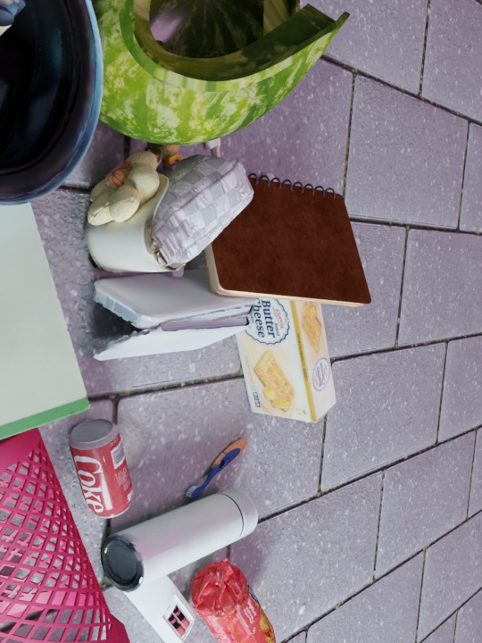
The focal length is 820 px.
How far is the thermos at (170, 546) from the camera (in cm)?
98.5
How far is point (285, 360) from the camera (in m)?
1.038
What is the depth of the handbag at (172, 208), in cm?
84.3
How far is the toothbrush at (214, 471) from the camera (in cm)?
107.1
